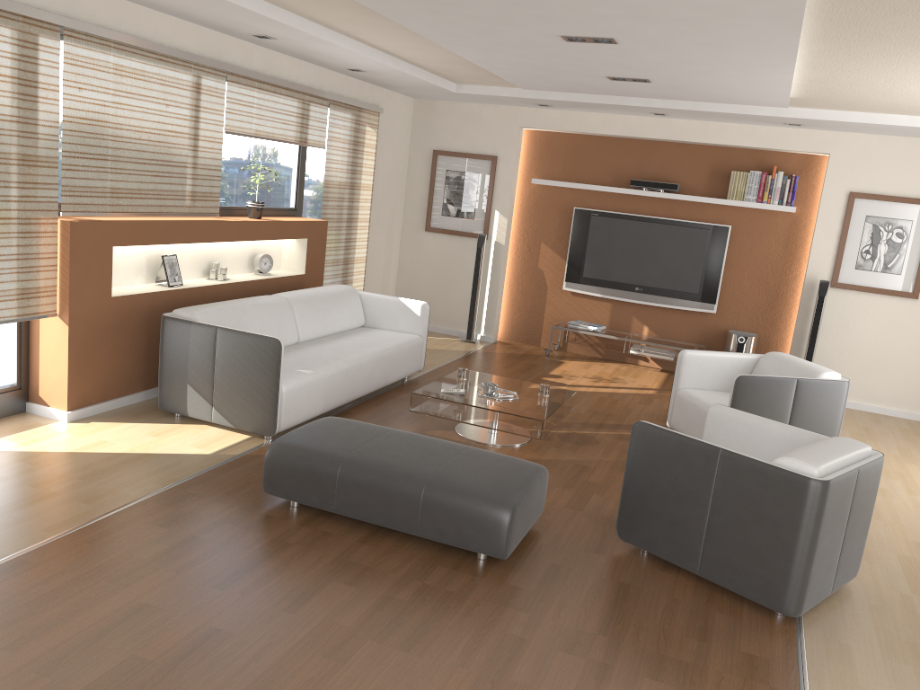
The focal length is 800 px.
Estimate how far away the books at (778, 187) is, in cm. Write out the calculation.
Edges: (781, 170), (775, 204)
Physical span ≈ 33.1 cm
Span in the image = √((781 − 775)² + (204 − 170)²) = 35 px
Depth = focal length × physical span ÷ span in the image = 800 × 33.1 ÷ 35 = 756.6 cm
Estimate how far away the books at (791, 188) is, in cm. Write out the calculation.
Edges: (795, 174), (789, 206)
Physical span ≈ 31.0 cm
Span in the image = √((795 − 789)² + (206 − 174)²) = 33 px
Depth = focal length × physical span ÷ span in the image = 800 × 31.0 ÷ 33 = 751.5 cm
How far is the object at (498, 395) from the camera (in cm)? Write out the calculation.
Edges: (478, 394), (518, 396)
Physical span ≈ 27.2 cm
Span in the image = √((518 − 478)² + (396 − 394)²) = 40 px
Depth = focal length × physical span ÷ span in the image = 800 × 27.2 ÷ 40 = 544.0 cm
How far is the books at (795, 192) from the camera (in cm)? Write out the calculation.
Edges: (797, 175), (791, 206)
Physical span ≈ 29.7 cm
Span in the image = √((797 − 791)² + (206 − 175)²) = 32 px
Depth = focal length × physical span ÷ span in the image = 800 × 29.7 ÷ 32 = 742.5 cm
